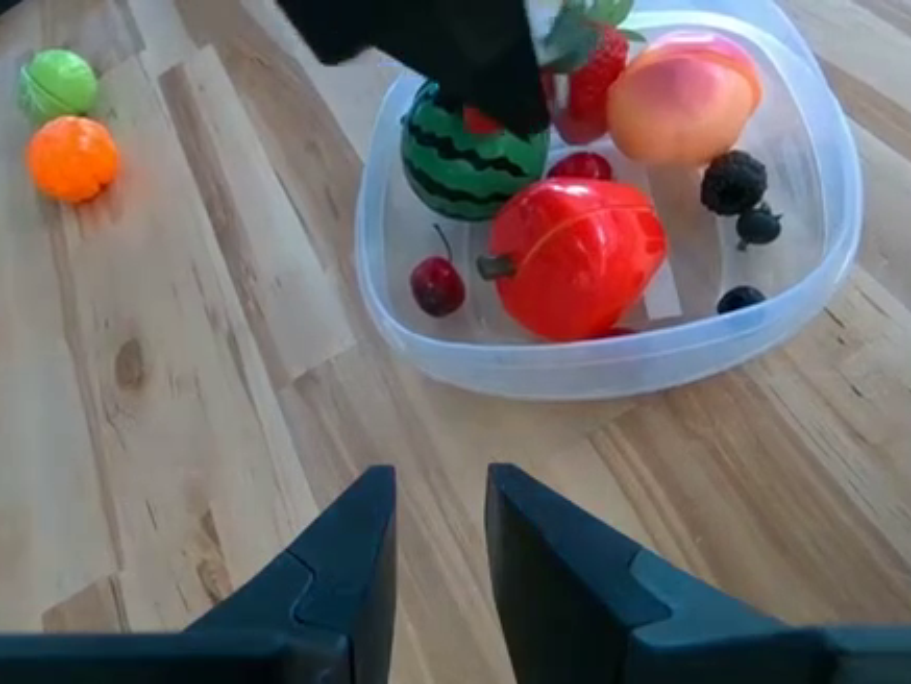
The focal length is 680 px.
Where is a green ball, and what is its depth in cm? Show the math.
Location: (59, 80)
Edges: (19, 86), (96, 86)
Size in pixels = 96 - 19 = 77 px
Physical size ≈ 5.0 cm
Distance from the camera = focal length * physical size / size in pixels = 680 * 5.0 / 77 = 44.2 cm
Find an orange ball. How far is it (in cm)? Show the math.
Location: (71, 147)
Edges: (28, 159), (117, 159)
Size in pixels = 117 - 28 = 89 px
Physical size ≈ 5.3 cm
Distance from the camera = focal length * physical size / size in pixels = 680 * 5.3 / 89 = 40.5 cm
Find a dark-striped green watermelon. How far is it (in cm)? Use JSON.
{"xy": [465, 169], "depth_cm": 27.7}
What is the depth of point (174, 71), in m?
0.472
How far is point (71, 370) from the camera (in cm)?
36.2
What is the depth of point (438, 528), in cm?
25.6
